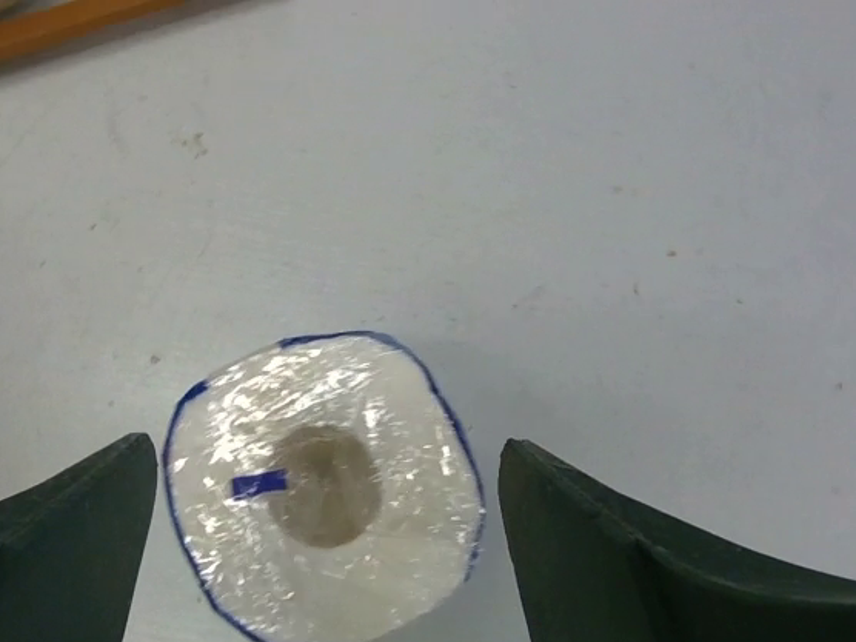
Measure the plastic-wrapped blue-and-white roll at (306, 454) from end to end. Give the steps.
Physical size ~ 10.2 cm
Endpoints: (258, 351), (389, 631)
Size in pixels = sqrt((389 - 258)**2 + (631 - 351)**2) = 309 px
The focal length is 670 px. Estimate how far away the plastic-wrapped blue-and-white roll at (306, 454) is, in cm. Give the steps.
Depth = focal length * physical size / size in pixels = 670 * 10.2 / 309 = 22.1 cm
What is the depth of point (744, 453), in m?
0.330
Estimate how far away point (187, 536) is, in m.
0.216
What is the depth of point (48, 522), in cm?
9.4
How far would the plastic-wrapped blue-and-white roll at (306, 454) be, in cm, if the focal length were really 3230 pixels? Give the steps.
Depth = focal length * physical size / size in pixels = 3230 * 10.2 / 309 = 106.6 cm
